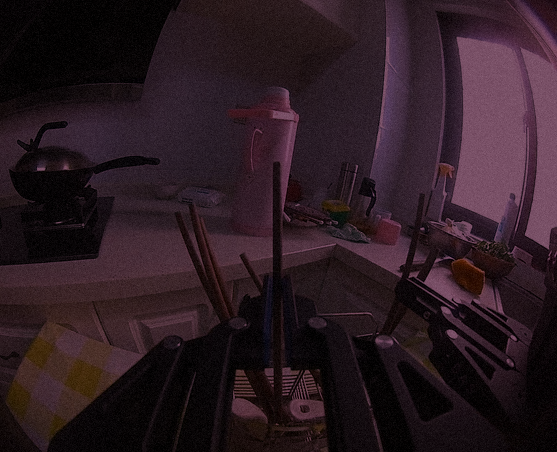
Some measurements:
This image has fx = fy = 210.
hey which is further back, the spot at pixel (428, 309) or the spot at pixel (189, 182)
the spot at pixel (189, 182)
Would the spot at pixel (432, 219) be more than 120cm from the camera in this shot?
no
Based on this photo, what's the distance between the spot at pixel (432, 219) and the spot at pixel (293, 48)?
111.7cm
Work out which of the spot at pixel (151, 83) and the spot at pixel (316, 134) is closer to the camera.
the spot at pixel (151, 83)
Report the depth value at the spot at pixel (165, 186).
66.2cm
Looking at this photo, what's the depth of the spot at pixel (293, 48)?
83.6cm
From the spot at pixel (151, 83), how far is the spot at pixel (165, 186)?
44.0cm
